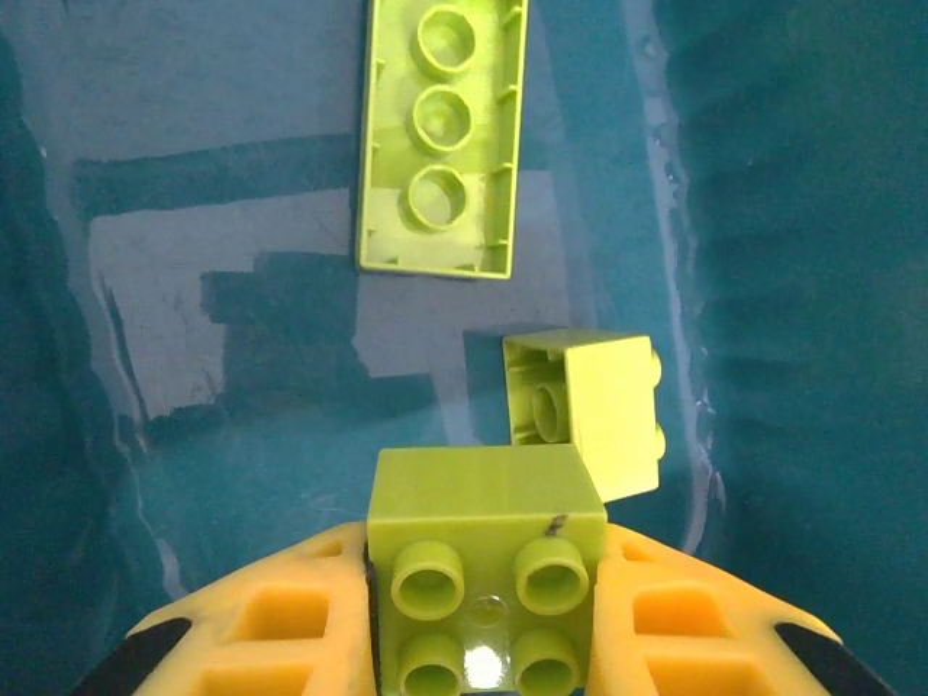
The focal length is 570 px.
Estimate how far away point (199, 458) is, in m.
0.116
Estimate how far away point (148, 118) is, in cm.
11.0
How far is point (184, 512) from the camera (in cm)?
11.6
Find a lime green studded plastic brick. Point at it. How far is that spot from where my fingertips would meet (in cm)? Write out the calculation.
Where the fingertips would meet: pixel (479, 562), depth ≈ 9.3 cm
Lime green studded plastic brick: pixel (487, 535), depth ≈ 6.0 cm
Ahead = object depth - fingertip depth = 6.0 - 9.3 = -3.3 cm
Right of the fingertips ≈ 0.0 cm
Down from the fingertips ≈ -1.5 cm
Distance = √(ahead² + right² + down²) = √((-3.3)² + 0.0² + (-1.5)²) = 3.6 cm
